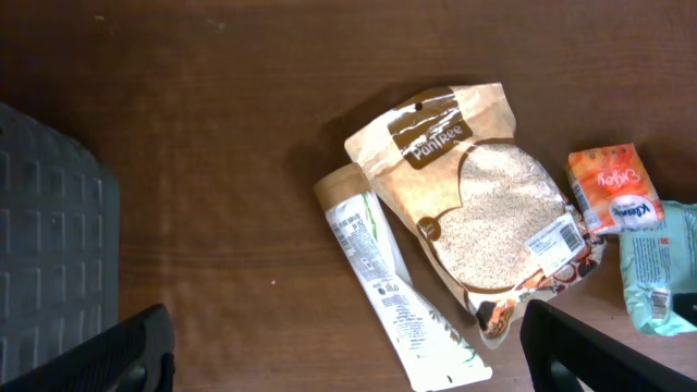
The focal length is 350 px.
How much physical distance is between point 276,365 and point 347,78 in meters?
0.29

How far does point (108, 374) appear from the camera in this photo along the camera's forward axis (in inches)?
2.77

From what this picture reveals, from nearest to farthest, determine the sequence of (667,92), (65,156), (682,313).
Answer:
(65,156)
(682,313)
(667,92)

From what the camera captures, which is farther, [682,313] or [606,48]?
[606,48]

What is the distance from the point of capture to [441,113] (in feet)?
1.10

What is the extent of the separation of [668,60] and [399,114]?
11.47 inches

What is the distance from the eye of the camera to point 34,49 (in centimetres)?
36.3

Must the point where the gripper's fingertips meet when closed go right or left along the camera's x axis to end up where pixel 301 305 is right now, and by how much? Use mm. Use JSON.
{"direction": "left", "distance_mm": 44}

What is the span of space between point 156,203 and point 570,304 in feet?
1.36

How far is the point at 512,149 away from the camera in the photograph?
328 mm

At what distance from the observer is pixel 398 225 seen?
1.131ft

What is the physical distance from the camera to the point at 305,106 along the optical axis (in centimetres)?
35.7

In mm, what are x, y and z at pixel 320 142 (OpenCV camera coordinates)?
(-28, -55, 353)

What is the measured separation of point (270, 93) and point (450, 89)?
17.7cm

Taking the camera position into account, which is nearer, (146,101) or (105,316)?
(105,316)

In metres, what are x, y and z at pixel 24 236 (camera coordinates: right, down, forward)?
(-0.203, 0.025, 0.219)

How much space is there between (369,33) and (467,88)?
0.12m

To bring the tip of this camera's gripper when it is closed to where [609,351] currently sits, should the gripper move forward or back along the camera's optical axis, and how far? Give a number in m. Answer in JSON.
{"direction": "back", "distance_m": 0.027}

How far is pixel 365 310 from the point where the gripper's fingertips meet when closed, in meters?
0.25

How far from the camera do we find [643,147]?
0.35 metres

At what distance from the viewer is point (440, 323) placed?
0.29 meters

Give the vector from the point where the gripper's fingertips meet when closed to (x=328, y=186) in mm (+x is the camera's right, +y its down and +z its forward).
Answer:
(-16, -43, 206)

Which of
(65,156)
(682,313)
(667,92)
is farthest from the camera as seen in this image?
(667,92)

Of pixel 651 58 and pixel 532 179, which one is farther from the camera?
pixel 651 58

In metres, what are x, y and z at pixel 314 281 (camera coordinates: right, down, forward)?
(-0.033, 0.080, 0.338)

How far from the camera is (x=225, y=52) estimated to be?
1.192 feet

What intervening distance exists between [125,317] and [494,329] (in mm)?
345
